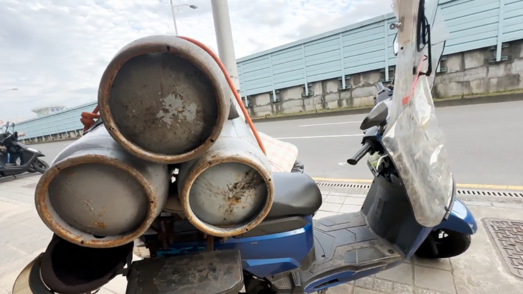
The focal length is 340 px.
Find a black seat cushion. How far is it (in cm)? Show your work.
Pixel: (294, 195)
Endpoints: (274, 194), (321, 196)
Span in the image = sqrt((321 - 274)**2 + (196 - 194)**2) = 47 px
True span ~ 18.0 cm
Distance = focal length * true span / span in the image = 340 * 18.0 / 47 = 130.2 cm
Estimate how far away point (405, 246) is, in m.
1.427
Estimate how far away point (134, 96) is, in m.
0.767
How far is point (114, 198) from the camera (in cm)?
82.8
